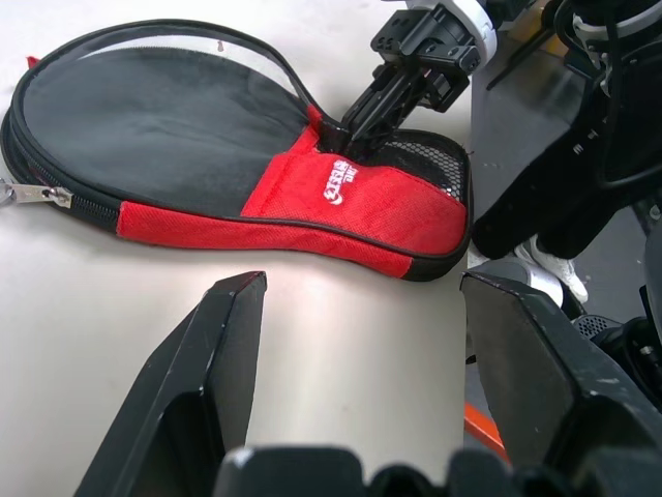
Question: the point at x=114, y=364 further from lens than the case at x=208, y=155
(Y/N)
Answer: N

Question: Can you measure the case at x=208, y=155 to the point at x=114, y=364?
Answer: Between the case at x=208, y=155 and the point at x=114, y=364, the distance is 4.6 in.

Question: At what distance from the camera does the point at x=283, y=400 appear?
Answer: From the look of it, the point at x=283, y=400 is 6.9 in from the camera.

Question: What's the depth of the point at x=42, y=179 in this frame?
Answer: Seen from the camera, the point at x=42, y=179 lies at a depth of 7.6 in.

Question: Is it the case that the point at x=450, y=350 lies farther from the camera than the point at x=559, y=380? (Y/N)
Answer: Y

